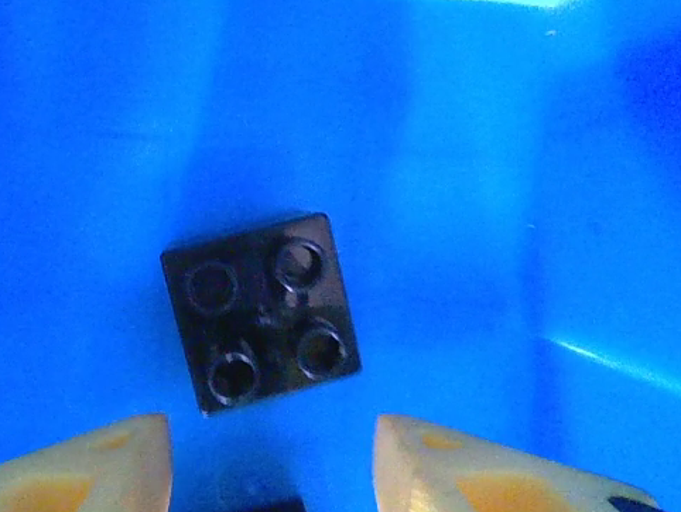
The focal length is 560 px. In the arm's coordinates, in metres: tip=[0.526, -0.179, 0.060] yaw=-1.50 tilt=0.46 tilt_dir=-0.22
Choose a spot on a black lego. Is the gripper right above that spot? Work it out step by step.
Black lego: at (262, 311)
Where the gripper would land: (252, 395)
Error right in the picture ~ 0.000 m
Error up in the picture ~ 0.022 m
Picture right, in the arm's axes = (cos(yaw), sin(yaw)) = (cos(-1.50), sin(-1.50)) = (0.071, -0.997)
Picture up, in the arm's axes = (-sin(yaw), cos(yaw)) = (0.997, 0.071)
Move = error right * picture right + error up * picture up = 0.000 * (0.071, -0.997) + 0.022 * (0.997, 0.071) = (0.022, 0.002) m
New position = tip + move = (0.526, -0.179) + (0.022, 0.002) = (0.548, -0.177) m
Length of the move = sqrt(0.022**2 + 0.002**2) = 0.022 m
Lined up (within 0.02 m)? 0.022 >= 0.02, so no
